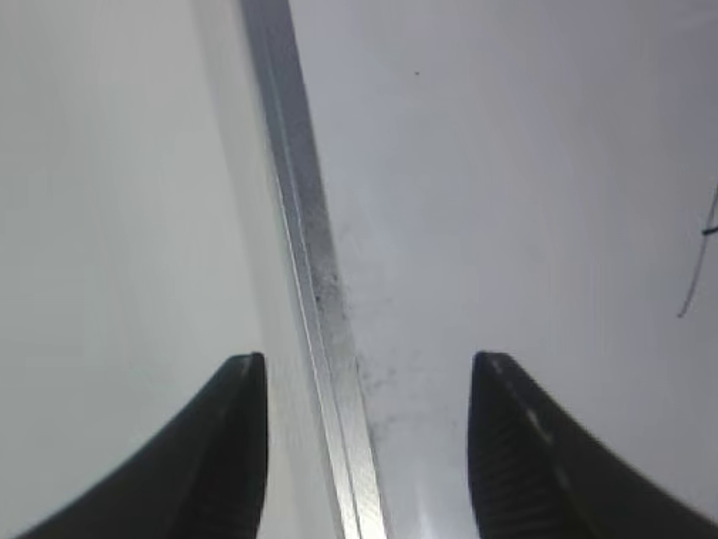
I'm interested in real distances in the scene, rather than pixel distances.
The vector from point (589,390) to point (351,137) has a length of 0.143 m.
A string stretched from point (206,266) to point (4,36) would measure 0.100 m.
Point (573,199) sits 0.273 m from the camera.
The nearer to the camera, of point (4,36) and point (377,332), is point (4,36).
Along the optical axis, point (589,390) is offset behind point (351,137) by 0.040 m.
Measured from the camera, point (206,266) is 0.253 m away.
